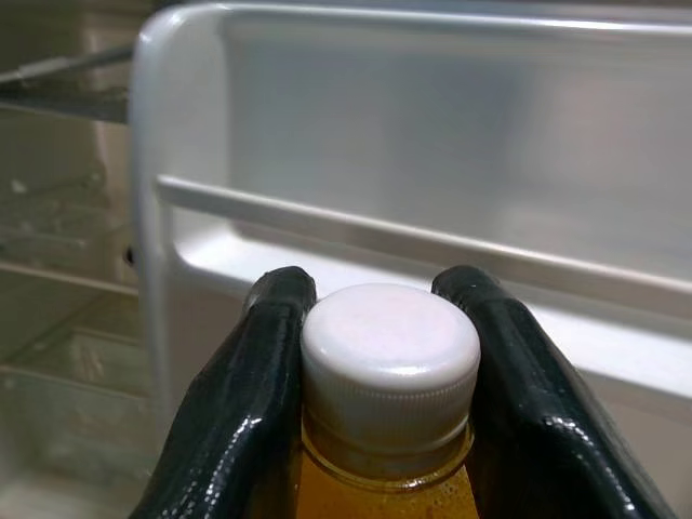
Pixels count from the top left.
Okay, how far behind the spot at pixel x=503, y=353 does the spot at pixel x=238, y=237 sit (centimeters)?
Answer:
Close to 17.5 centimeters.
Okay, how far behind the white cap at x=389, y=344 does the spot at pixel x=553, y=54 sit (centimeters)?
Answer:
Close to 11.2 centimeters.
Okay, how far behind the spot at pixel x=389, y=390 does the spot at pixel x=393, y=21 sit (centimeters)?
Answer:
Close to 13.3 centimeters.
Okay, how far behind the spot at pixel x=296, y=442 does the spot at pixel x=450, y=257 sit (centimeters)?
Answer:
Close to 11.4 centimeters.
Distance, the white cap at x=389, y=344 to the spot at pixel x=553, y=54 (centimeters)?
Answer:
My estimate is 16.7 centimeters.
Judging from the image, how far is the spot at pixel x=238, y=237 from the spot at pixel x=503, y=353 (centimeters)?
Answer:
I'd say 19.4 centimeters.
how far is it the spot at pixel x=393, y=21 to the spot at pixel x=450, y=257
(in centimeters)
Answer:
Around 10.8 centimeters.
